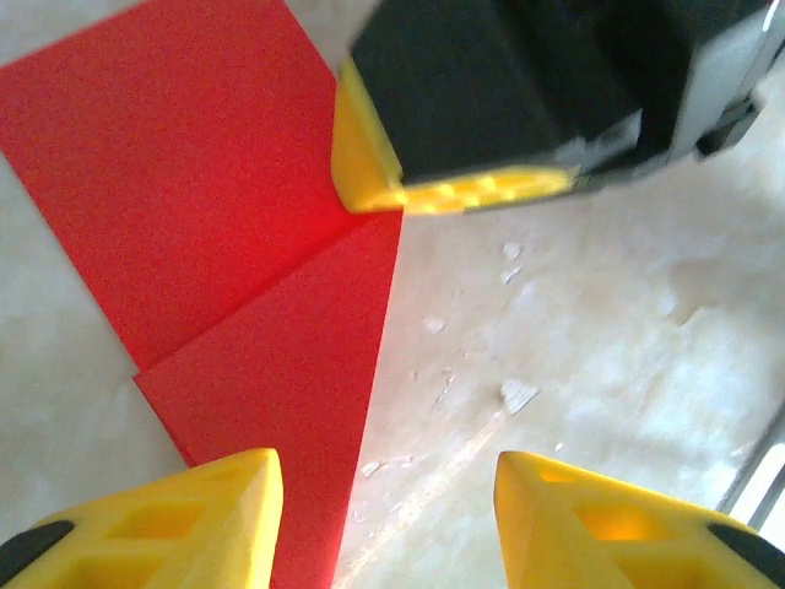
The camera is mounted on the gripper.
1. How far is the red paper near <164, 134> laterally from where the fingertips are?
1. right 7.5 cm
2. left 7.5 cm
2. left 7.5 cm
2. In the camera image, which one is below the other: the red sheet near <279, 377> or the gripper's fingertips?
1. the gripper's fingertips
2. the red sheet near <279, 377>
1. the gripper's fingertips
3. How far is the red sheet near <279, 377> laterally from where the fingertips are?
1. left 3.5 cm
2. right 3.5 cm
1. left 3.5 cm
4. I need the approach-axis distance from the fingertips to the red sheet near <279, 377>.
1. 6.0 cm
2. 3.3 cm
1. 6.0 cm
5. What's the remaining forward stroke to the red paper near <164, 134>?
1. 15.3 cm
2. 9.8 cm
2. 9.8 cm
